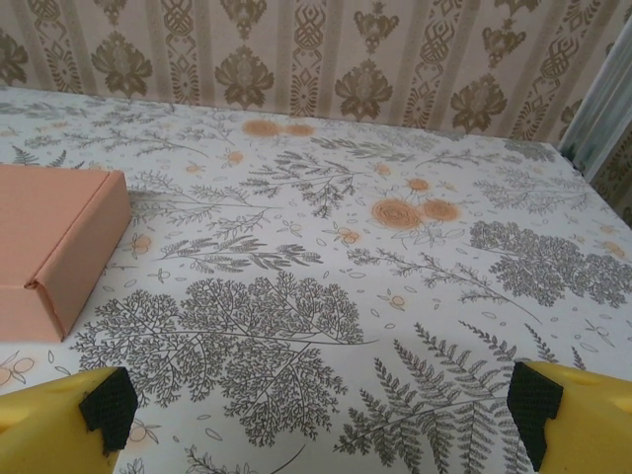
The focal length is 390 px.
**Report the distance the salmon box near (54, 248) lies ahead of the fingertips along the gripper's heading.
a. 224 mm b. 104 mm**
b

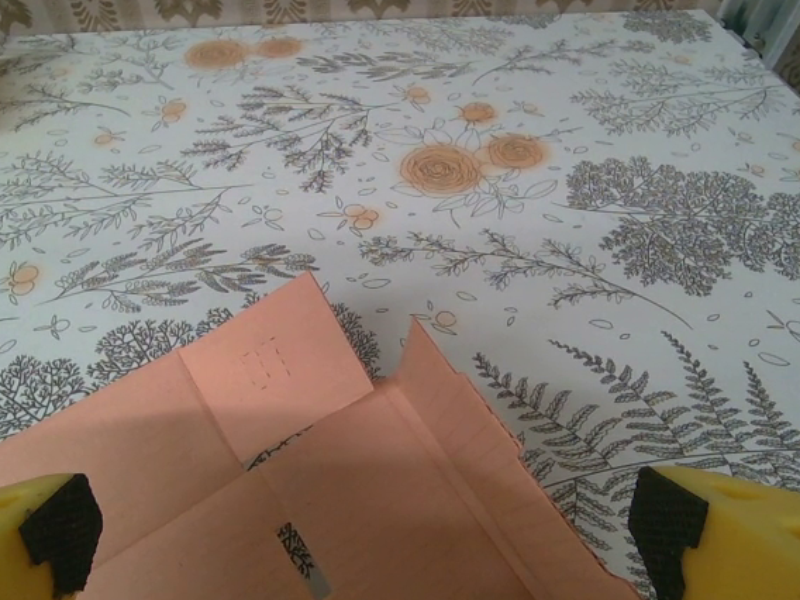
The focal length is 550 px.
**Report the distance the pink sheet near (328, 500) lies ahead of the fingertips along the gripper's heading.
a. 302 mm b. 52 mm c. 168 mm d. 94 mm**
b

